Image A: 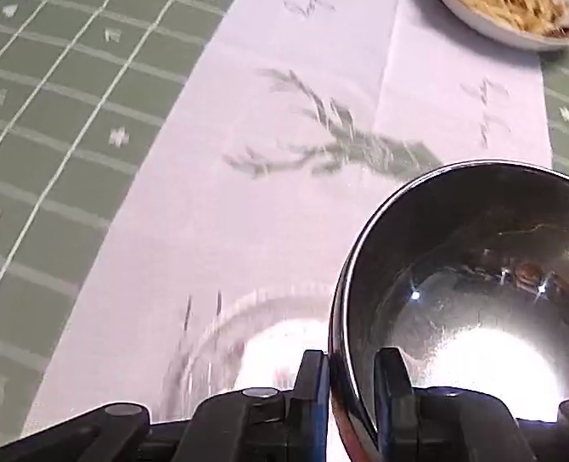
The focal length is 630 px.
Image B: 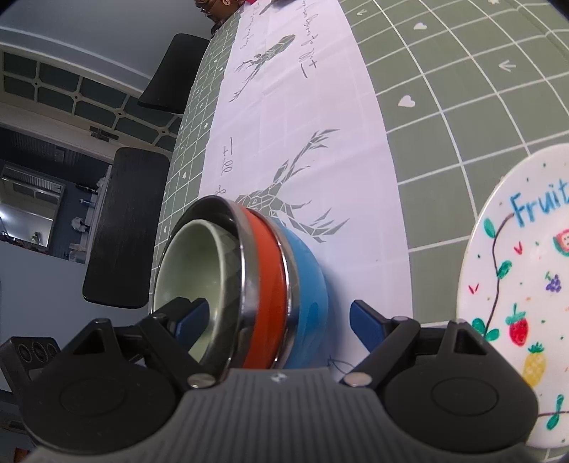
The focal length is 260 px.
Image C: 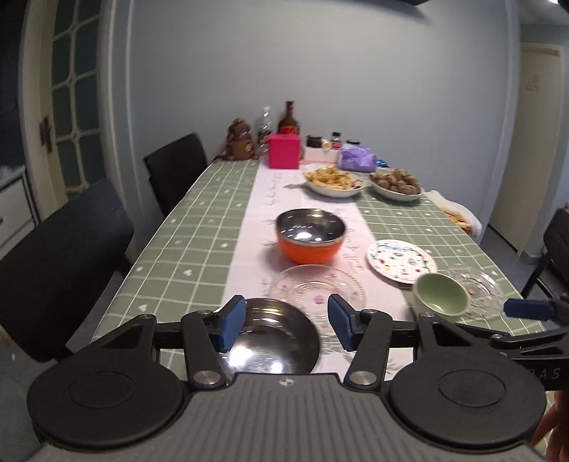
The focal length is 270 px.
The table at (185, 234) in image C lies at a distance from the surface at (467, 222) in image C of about 114.8 cm.
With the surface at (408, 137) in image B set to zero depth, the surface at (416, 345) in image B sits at -9.0 cm.
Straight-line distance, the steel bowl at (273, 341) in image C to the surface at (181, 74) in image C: 117.2 cm.
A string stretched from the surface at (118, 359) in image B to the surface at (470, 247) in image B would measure 14.5 cm.
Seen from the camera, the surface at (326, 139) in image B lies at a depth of 23.0 cm.
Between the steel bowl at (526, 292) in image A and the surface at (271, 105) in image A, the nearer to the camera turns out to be the steel bowl at (526, 292) in image A.
